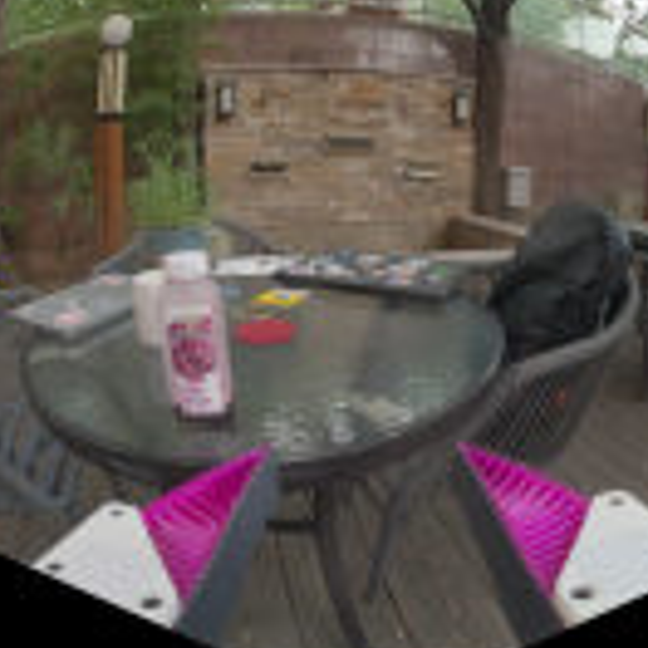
### what depth is the dark bag located at (567, 267) at
about 75 cm

### So how far away from us is the spot at pixel (581, 174) in this picture?
about 402 cm

### Range to the spot at pixel (272, 56)?
about 323 cm

### Depth comparison between the spot at pixel (508, 66) and the spot at pixel (159, 76): which is farther?
the spot at pixel (508, 66)

### What is the depth value of the brick outdoor fireplace located at (336, 120)?
about 347 cm

### From where this photo was taken, how far away is the spot at pixel (385, 27)?
about 330 cm

### Which has the lower depth value, the spot at pixel (454, 184) or the spot at pixel (463, 400)?
the spot at pixel (463, 400)

### What is the true 3D distance from the dark bag located at (567, 267) to the brick outdoor fireplace located at (336, 120)?
about 322 cm

